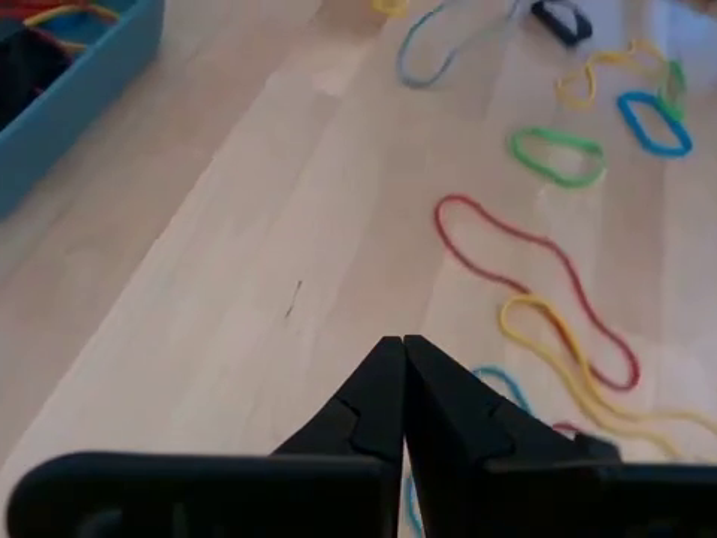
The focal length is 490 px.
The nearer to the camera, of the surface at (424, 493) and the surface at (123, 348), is the surface at (424, 493).
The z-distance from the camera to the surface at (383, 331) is 249 millimeters.
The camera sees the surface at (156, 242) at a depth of 238 millimeters.
